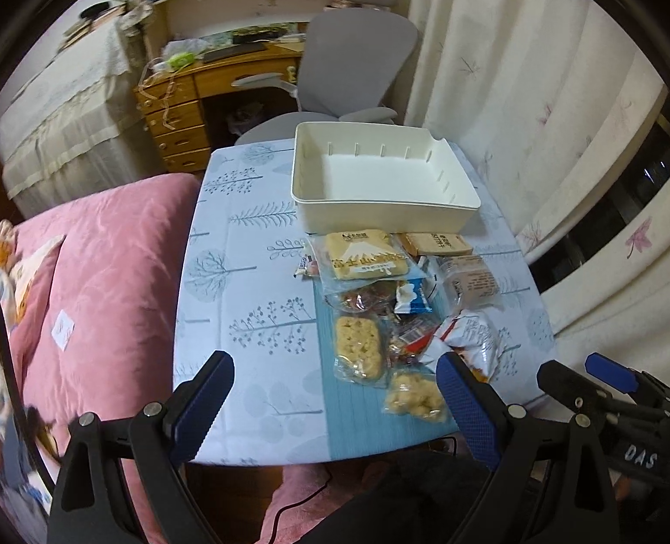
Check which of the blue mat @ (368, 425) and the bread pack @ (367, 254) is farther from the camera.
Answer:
That's the bread pack.
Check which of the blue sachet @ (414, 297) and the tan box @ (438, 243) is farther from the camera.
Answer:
That's the tan box.
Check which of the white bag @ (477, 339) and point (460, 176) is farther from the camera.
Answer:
That's point (460, 176).
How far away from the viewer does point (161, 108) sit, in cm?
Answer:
93.7 cm.
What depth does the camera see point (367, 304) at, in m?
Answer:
0.353 m or so.
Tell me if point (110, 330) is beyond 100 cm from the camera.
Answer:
no
